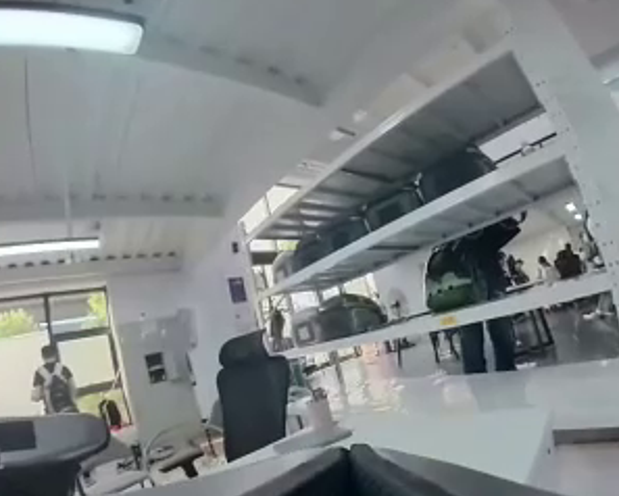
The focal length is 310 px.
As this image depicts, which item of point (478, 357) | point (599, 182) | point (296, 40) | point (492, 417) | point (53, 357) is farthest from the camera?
point (53, 357)

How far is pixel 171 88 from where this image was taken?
8.040ft

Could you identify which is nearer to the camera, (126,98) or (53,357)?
(126,98)

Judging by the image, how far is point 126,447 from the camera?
228.7cm

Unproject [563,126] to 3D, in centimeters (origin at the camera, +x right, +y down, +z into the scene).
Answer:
(88.0, -46.4, 90.4)

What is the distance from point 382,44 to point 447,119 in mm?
1243

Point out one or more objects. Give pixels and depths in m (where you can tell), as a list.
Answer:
- shelving (474, 203)
- person (53, 378): 3.343 m

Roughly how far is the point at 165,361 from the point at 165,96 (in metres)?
4.17

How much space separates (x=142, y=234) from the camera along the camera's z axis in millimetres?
4917

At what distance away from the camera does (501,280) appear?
1.88 meters

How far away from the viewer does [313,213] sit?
7.908ft

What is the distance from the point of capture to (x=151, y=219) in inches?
158.54

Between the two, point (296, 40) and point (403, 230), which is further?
point (296, 40)

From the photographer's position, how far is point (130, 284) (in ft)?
17.65

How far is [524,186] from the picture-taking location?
1272 millimetres

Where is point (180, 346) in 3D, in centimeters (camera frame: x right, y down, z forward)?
(-227.0, 166.5, 516.9)

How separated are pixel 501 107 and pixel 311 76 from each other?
177.5 cm

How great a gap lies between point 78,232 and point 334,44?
411.4 cm
